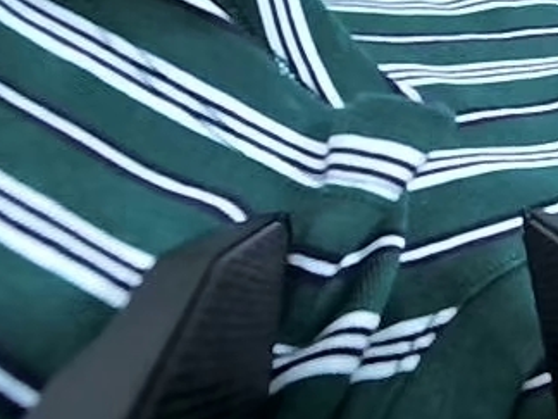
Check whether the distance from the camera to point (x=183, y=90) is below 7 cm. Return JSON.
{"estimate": false}
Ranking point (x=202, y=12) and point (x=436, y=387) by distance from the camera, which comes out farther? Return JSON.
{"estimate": "point (x=202, y=12)"}
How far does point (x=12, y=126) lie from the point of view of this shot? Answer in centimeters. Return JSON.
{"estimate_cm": 12.0}
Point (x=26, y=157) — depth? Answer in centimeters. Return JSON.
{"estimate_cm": 11.8}
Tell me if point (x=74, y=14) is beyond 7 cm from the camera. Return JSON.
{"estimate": true}
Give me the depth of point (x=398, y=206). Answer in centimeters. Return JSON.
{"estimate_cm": 11.4}
